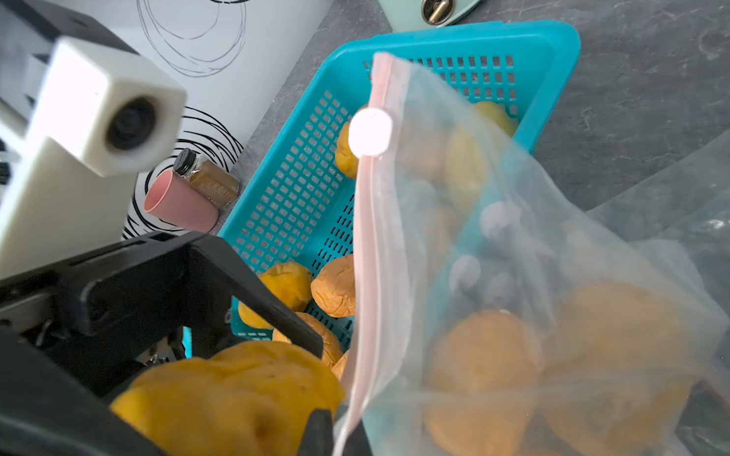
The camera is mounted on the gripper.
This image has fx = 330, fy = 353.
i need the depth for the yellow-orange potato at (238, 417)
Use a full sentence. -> The range from the camera to the yellow-orange potato at (238, 417) is 3.6 inches.
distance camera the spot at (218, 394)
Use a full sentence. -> From the lens, the spot at (218, 394) is about 3.8 inches away.
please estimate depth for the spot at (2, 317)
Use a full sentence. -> The camera sees the spot at (2, 317) at a depth of 3.6 inches.
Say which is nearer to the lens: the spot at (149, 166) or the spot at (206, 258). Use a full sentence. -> Of the two, the spot at (149, 166) and the spot at (206, 258), the one nearest the camera is the spot at (149, 166).
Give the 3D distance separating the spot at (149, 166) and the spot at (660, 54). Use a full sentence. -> As the crow flies, the spot at (149, 166) to the spot at (660, 54) is 15.3 inches.
